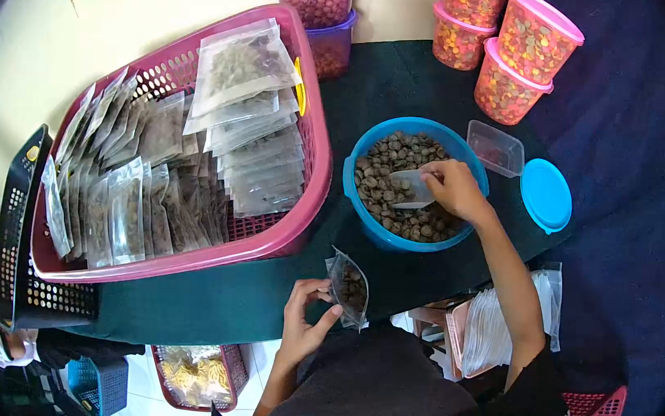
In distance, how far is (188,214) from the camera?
1.282 ft

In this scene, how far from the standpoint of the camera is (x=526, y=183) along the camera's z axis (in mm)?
483

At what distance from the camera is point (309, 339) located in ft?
0.922

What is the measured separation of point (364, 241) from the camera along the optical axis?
567mm

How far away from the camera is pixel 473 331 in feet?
1.682

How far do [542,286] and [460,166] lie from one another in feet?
1.724

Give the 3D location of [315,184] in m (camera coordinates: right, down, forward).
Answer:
(-0.013, -0.018, 0.197)

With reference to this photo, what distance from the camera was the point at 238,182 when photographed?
39.4cm

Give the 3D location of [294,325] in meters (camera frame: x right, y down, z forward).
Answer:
(-0.048, 0.146, 0.288)

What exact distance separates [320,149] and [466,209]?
19.0cm

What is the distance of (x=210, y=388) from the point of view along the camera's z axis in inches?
30.47

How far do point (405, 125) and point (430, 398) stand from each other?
412mm

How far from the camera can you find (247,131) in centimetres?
30.3

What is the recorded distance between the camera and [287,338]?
289 millimetres

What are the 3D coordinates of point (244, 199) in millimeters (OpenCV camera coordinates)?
(-162, -15, 445)
